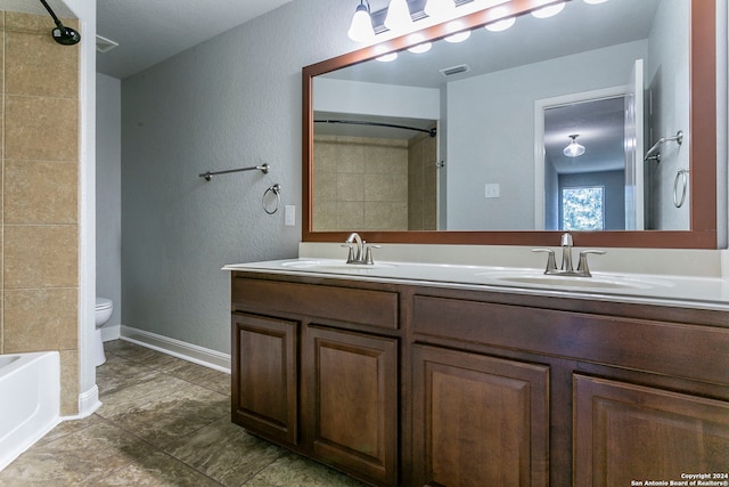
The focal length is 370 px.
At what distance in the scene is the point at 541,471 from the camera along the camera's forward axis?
0.96 metres

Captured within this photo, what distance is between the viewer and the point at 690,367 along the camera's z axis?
2.58 feet

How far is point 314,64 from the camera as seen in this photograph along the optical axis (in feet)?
6.77

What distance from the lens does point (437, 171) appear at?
1.74 m

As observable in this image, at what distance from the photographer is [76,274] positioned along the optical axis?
191cm

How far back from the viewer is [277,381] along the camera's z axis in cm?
149

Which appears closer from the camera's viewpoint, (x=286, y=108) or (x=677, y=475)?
(x=677, y=475)

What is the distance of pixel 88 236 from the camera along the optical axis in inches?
77.3

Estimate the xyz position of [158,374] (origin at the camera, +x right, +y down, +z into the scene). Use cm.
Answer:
(-136, 87, 246)

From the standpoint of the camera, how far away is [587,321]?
0.90m

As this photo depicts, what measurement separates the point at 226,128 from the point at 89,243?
3.55 ft

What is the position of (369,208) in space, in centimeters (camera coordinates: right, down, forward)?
(3, -18, 192)

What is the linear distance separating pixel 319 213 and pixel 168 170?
5.10ft

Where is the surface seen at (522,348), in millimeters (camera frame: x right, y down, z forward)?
(417, 277, 983)

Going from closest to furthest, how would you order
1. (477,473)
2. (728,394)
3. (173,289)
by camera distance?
(728,394) → (477,473) → (173,289)

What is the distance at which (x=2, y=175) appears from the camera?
1.83 meters

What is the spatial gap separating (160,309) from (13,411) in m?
1.41

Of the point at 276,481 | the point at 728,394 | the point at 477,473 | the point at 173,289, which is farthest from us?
the point at 173,289

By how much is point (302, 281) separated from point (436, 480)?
79 centimetres

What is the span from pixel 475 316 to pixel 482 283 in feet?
0.31

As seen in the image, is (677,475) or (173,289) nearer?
(677,475)

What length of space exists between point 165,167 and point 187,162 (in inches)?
11.2

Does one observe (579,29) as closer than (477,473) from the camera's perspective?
No
